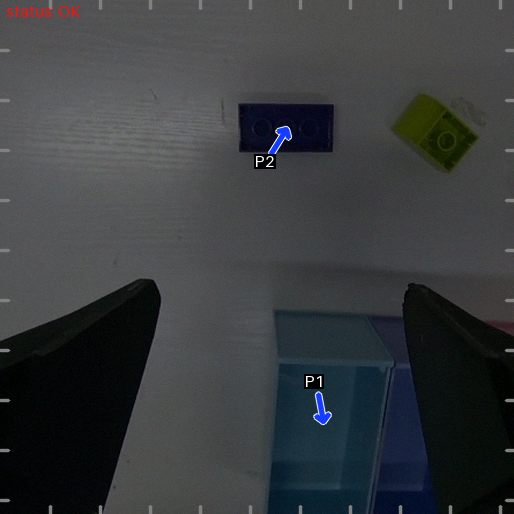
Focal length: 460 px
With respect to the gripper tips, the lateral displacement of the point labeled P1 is 3.0 centimetres right.
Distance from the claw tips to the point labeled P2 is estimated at 18.3 centimetres.
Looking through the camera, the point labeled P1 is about 37.2 centimetres away.
